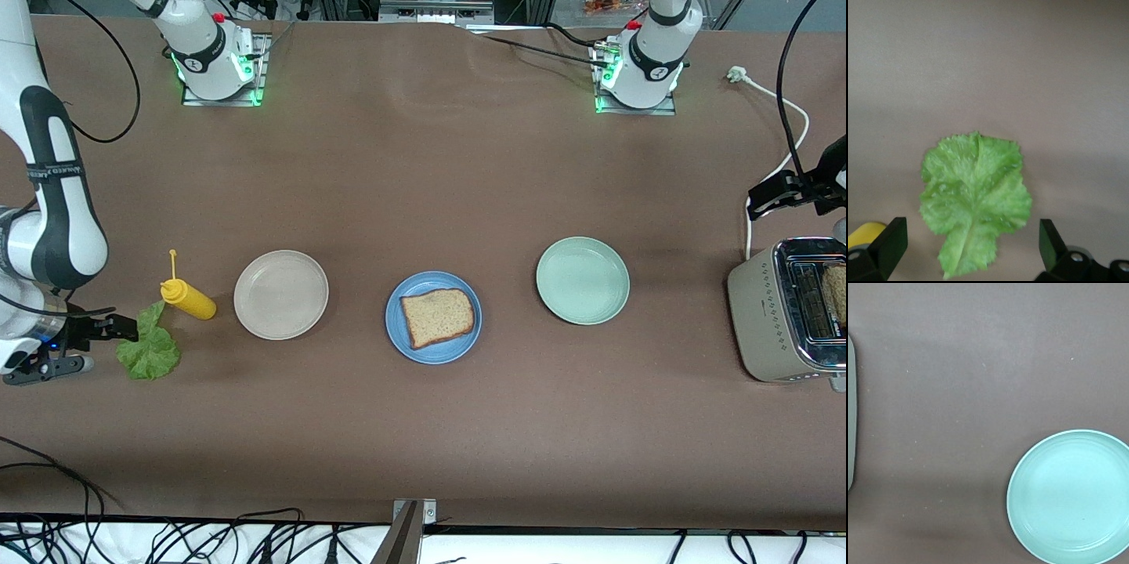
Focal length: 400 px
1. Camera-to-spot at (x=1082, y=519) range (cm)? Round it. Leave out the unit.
57
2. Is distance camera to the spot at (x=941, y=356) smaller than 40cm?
Nope.
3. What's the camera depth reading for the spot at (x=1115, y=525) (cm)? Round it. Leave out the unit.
57
